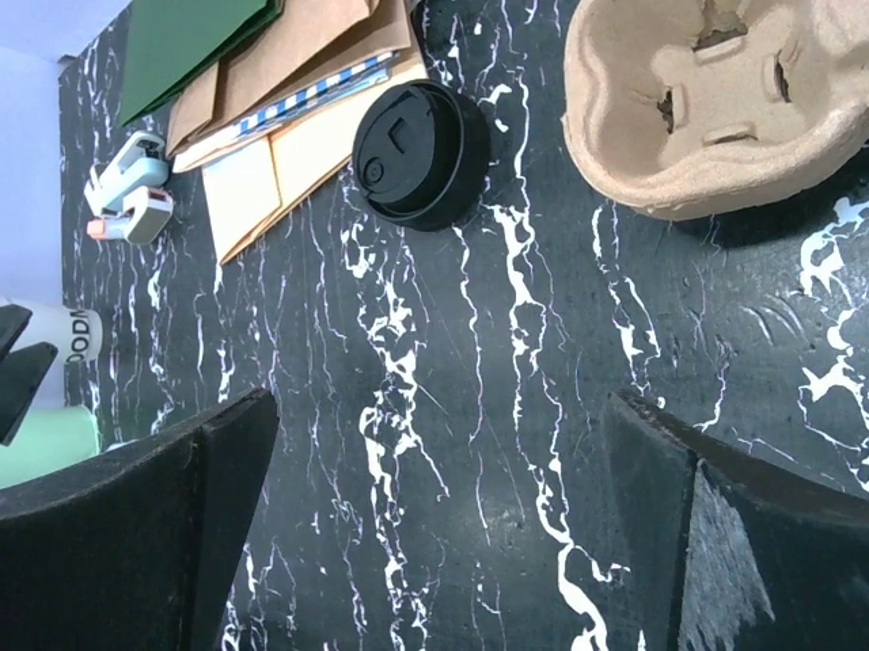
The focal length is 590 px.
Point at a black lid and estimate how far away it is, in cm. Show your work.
Pixel: (422, 132)
Endpoints: (399, 224), (441, 85)
Size in the image = √((441 - 399)² + (224 - 85)²) = 145 px
True size ≈ 8.7 cm
Distance = focal length · true size / size in the image = 590 · 8.7 / 145 = 35.4 cm
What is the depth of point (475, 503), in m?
0.353
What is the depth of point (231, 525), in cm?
12.4
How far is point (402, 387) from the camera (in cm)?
39.4
